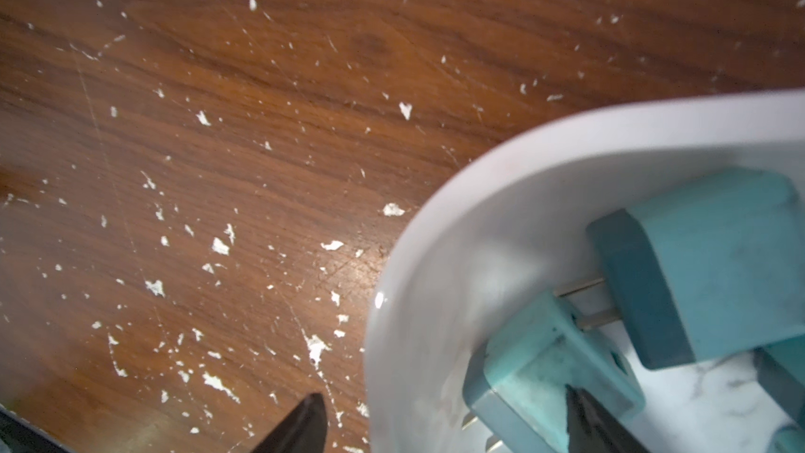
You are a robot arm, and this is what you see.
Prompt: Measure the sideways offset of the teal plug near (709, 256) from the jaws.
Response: Right by 7.1 cm

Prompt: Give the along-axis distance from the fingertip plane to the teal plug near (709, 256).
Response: 0.7 cm

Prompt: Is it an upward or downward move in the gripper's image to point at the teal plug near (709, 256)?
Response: Up

